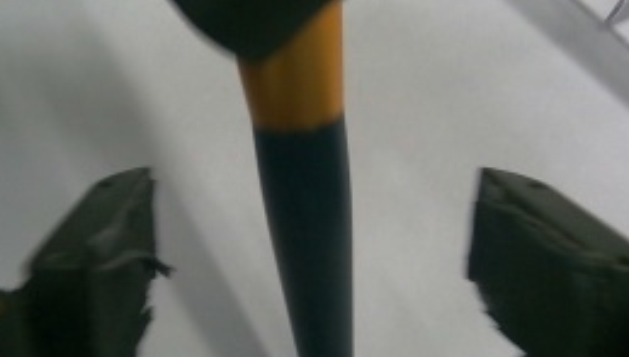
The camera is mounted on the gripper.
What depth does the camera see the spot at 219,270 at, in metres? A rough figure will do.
Roughly 0.19 metres
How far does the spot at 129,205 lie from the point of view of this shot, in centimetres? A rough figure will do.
Roughly 8 centimetres
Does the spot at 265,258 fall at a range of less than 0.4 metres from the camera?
Yes
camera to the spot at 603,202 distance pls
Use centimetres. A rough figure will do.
Roughly 20 centimetres
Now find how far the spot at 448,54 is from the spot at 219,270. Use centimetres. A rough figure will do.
Roughly 14 centimetres
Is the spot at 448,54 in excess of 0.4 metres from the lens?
No
